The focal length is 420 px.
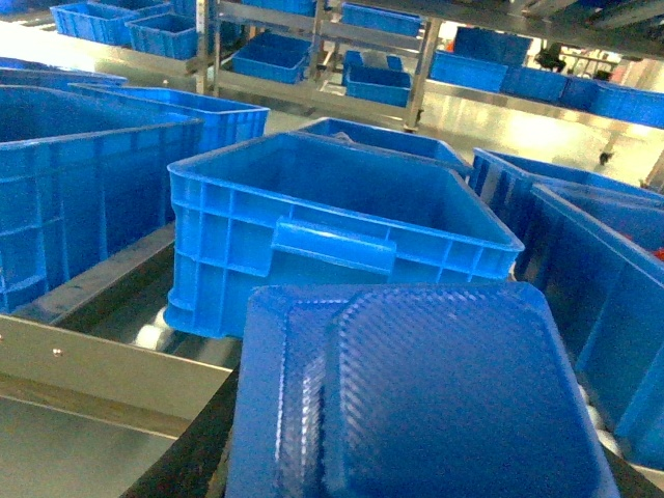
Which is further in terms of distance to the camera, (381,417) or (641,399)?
(641,399)

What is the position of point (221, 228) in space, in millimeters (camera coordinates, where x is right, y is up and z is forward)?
(-105, 26, 367)

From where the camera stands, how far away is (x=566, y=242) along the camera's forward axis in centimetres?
57.6

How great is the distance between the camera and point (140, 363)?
36.1 cm

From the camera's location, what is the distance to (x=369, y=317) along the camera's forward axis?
0.231 feet

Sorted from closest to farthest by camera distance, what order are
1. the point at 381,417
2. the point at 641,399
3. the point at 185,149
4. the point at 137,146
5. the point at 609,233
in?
the point at 381,417, the point at 641,399, the point at 609,233, the point at 137,146, the point at 185,149

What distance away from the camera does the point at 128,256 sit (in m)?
0.500

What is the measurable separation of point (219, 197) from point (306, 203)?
0.249ft

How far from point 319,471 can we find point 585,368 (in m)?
0.500

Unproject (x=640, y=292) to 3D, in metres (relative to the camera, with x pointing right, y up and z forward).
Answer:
(0.282, -0.031, 0.396)

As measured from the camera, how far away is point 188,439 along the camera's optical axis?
72mm

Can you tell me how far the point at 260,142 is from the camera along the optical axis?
23.79 inches

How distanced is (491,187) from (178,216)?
0.767 metres

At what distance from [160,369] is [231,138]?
27.53 inches

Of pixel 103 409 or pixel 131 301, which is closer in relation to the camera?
pixel 103 409

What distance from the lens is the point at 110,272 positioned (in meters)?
0.462

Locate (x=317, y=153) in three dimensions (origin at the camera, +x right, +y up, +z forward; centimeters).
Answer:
(-4.3, 18.8, 74.6)

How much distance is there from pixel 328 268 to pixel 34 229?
27.4 centimetres

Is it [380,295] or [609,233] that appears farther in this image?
[609,233]

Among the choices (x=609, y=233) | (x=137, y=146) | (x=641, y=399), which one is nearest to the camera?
(x=641, y=399)

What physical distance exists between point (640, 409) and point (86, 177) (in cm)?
58.4

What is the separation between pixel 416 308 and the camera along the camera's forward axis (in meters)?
0.073

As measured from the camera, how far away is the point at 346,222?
0.345 m
